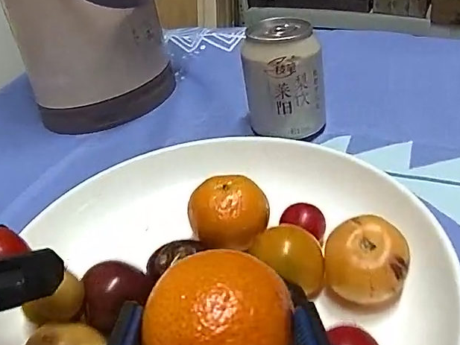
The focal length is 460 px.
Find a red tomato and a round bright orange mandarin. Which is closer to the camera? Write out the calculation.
Red tomato: pixel (346, 335), depth ~ 15.9 cm
Round bright orange mandarin: pixel (218, 311), depth ~ 10.1 cm
Depths: 10.1 < 15.9
Answer: round bright orange mandarin
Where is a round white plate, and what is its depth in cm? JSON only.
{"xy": [127, 211], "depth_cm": 30.7}
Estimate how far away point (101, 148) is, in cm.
41.1
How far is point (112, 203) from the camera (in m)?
0.306
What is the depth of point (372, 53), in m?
0.474
